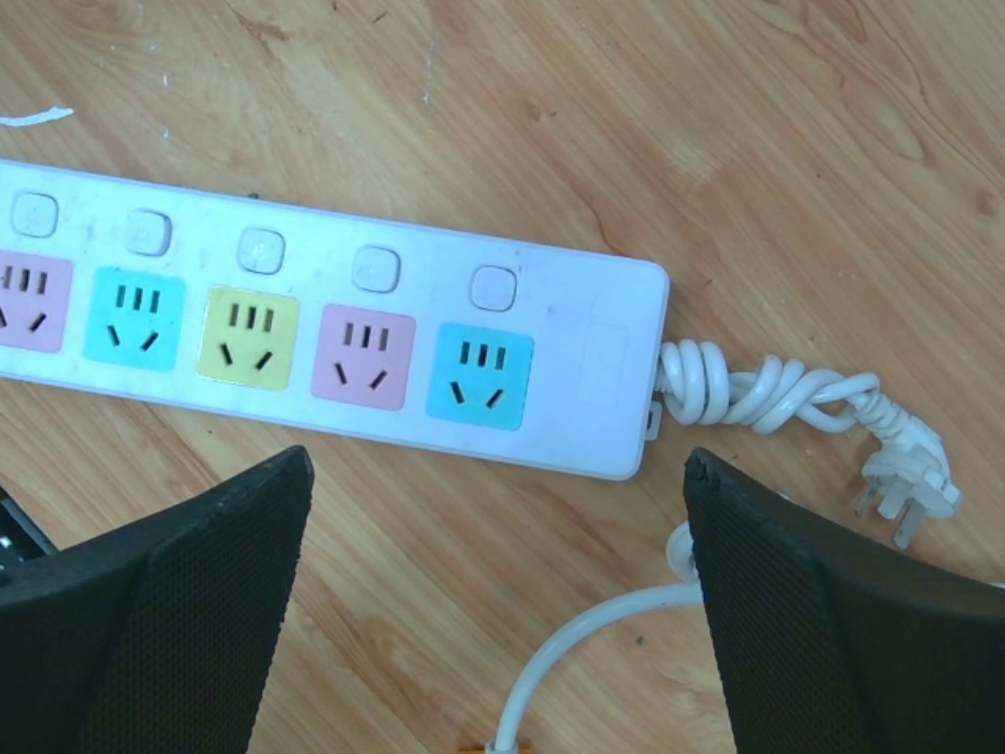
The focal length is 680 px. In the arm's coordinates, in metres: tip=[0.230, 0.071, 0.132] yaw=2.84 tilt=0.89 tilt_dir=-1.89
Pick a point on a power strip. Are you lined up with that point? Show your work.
Power strip: at (434, 338)
Spot straight below the gripper: (502, 433)
Gap right in the image ~ -0.025 m
Gap up in the image ~ 0.033 m
Image right, in the arm's axes = (cos(yaw), sin(yaw)) = (cos(2.84), sin(2.84)) = (-0.955, 0.297)
Image up, in the arm's axes = (-sin(yaw), cos(yaw)) = (-0.297, -0.955)
Move = gap right * image right + gap up * image up = -0.025 * (-0.955, 0.297) + 0.033 * (-0.297, -0.955) = (0.014, -0.039) m
Goal = tip + move = (0.230, 0.071) + (0.014, -0.039) = (0.244, 0.032) m
Distance to move = sqrt(0.014**2 + (-0.039)**2) = 0.041 m
Lined up (within 0.02 m)? 0.041 >= 0.02, so no
